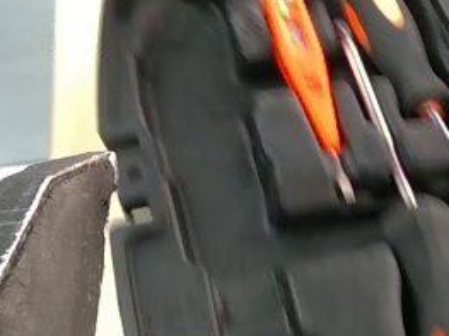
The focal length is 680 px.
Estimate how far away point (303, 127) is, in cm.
24.1
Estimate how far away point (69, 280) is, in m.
0.078
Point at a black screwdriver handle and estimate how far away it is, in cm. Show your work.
Location: (378, 14)
Edge pixels: (366, 51), (415, 26)
Apparent span = sqrt((415 - 366)**2 + (51 - 26)**2) = 55 px
True span ~ 2.2 cm
Depth = focal length * true span / apparent span = 680 * 2.2 / 55 = 27.2 cm
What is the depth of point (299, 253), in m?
0.223
